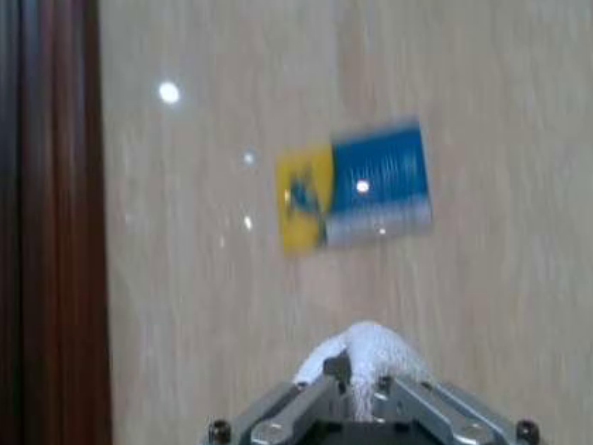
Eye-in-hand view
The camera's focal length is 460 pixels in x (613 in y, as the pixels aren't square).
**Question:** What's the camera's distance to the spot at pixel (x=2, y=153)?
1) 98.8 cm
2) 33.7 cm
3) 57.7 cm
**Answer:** 3)

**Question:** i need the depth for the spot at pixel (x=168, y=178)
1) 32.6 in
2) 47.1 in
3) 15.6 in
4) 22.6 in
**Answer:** 3)

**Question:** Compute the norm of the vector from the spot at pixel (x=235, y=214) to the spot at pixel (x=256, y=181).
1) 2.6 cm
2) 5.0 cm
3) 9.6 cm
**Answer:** 1)

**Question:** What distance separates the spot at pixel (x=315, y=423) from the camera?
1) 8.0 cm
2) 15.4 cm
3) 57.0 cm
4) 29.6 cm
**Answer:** 2)

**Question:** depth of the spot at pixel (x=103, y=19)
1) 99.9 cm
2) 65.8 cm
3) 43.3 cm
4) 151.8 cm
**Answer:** 3)

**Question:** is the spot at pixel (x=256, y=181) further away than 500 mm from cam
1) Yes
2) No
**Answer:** 2)

